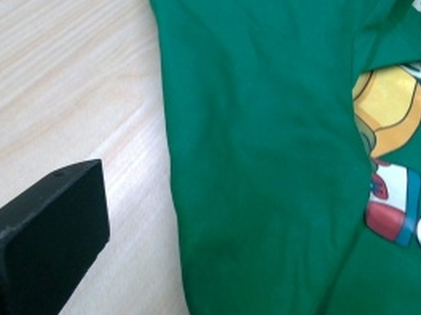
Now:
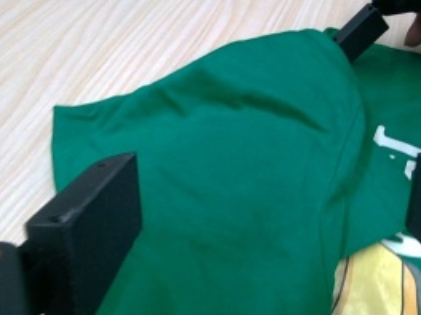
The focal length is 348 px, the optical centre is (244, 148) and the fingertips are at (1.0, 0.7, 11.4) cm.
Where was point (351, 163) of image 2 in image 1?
[388, 5]
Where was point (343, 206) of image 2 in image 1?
[374, 37]
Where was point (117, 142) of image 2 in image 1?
out of view
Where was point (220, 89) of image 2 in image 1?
out of view
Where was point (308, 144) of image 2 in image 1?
out of view
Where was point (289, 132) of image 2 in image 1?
out of view
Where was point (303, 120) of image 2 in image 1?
out of view
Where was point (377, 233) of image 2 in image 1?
[400, 59]
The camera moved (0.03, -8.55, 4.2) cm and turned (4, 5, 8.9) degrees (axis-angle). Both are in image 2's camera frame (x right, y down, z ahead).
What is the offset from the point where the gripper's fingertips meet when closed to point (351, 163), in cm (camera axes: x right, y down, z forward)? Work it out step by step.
Match in image 1: (388, 5)
Lens distortion: small
Corrected for the turn = (388, 5) rotated by (-4, -5, -8.9) degrees = (330, 19)
Parallax in y = 19 - 163 = -144 px
Pixels from centre = 19 - 148 = -129 px
Depth = (focal length · move down - pixels from centre · move ahead) / parallax = (348 · (-8.55) - (-129) · 4.2) / (-144) = (-2975.4 - (-541.8)) / (-144) = -2433.6 / (-144) = 16.9 cm
Right of the camera = (x - centre x) · depth / focal length = (351 - 244) · 16.9 / 348 = 5.2 cm
Down from the camera = (y - centre y) · depth / focal length = (163 - 148) · 16.9 / 348 = 0.7 cm
Offset = (right, down, depth) - fingertips = (5.2, 0.7, 16.9) - (1.0, 0.7, 11.4) = (4.2, 0.0, 5.5) cm
If I closed now, would that point be between the fingertips? no
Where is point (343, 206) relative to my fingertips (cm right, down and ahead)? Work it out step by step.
Match in image 1: (374, 37)
Lens distortion: small
Corrected for the turn = (374, 37) rotated by (-4, -5, -8.9) degrees = (322, 50)
Parallax in y = 50 - 206 = -156 px
Pixels from centre = 50 - 148 = -98 px
Depth = (focal length · move down - pixels from centre · move ahead) / parallax = (348 · (-8.55) - (-98) · 4.2) / (-156) = (-2975.4 - (-411.6)) / (-156) = -2563.8 / (-156) = 16.4 cm
Right of the camera = (x - centre x) · depth / focal length = (343 - 244) · 16.4 / 348 = 4.7 cm
Down from the camera = (y - centre y) · depth / focal length = (206 - 148) · 16.4 / 348 = 2.7 cm
Offset = (right, down, depth) - fingertips = (4.7, 2.7, 16.4) - (1.0, 0.7, 11.4) = (3.7, 2.0, 5.0) cm
If I closed now, would that point be between the fingertips? no
